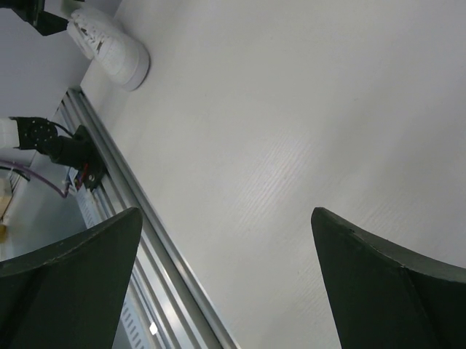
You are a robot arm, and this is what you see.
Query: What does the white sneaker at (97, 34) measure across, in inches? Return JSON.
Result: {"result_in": 3.1}
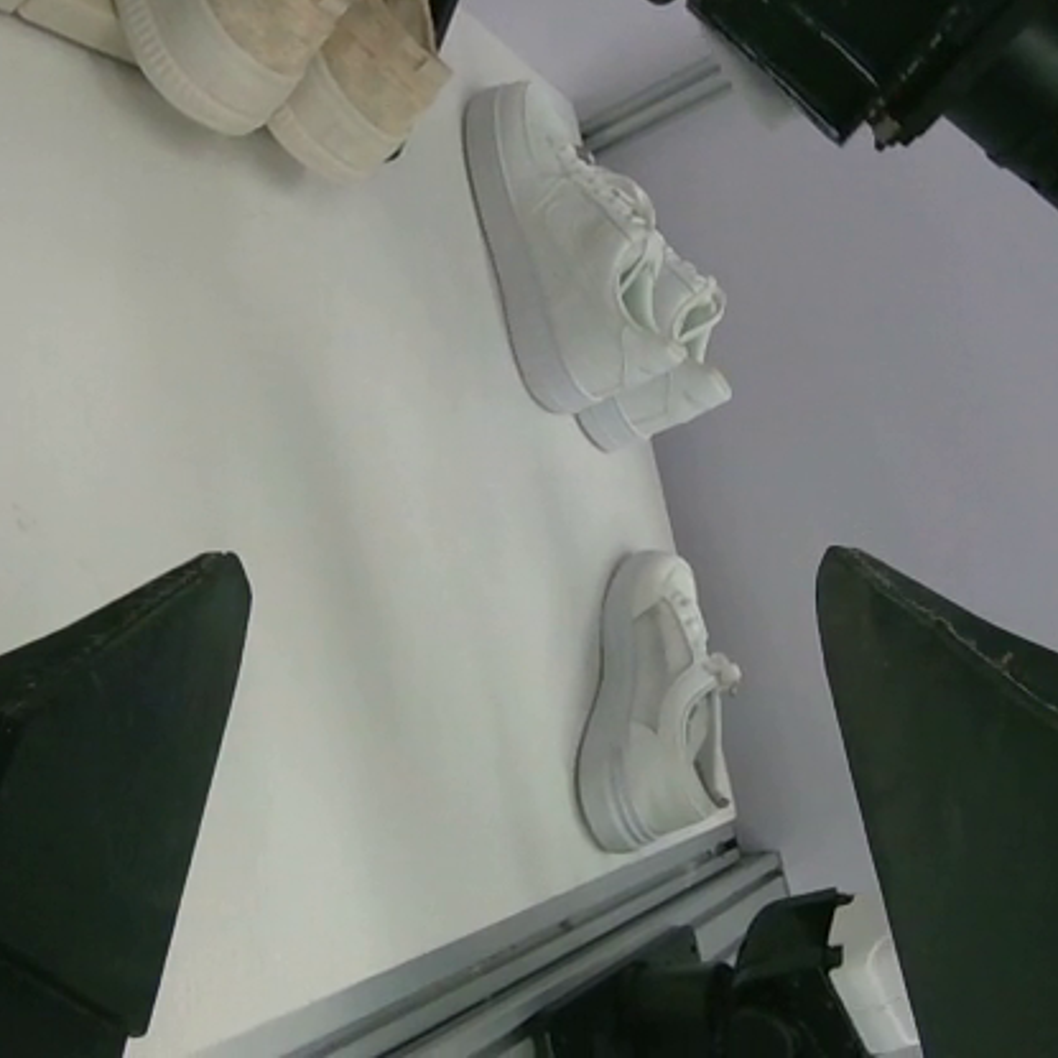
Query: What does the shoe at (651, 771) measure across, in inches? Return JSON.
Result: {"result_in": 3.3}
